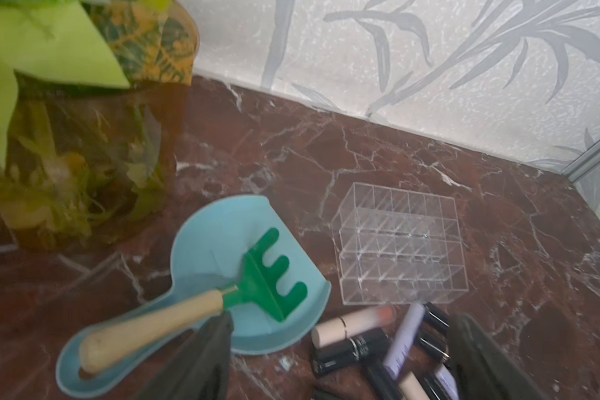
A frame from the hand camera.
Compared with the jaws, is the blue scoop at [219, 233] on the left or the right? Left
Say the depth of the blue scoop at [219, 233]. (Unit: centimeters) 31.4 cm
